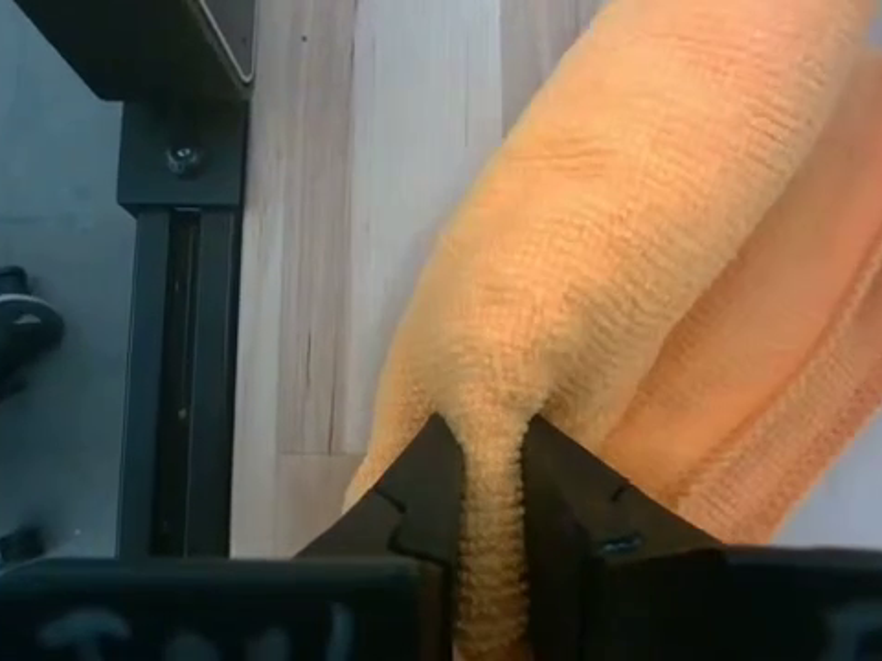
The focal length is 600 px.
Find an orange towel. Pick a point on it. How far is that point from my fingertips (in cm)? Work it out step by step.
Where the fingertips would meet: pixel (473, 434), depth ≈ 10.9 cm
Orange towel: pixel (704, 265), depth ≈ 9.9 cm
Forward = object depth - fingertip depth = 9.9 - 10.9 = -1.0 cm
Right of the fingertips ≈ 3.8 cm
Down from the fingertips ≈ -3.0 cm
Straight-line distance = √(forward² + right² + down²) = √((-1.0)² + 3.8² + (-3.0)²) = 4.9 cm
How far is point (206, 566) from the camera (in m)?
0.035
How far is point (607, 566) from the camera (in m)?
0.060
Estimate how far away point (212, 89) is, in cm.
9.6
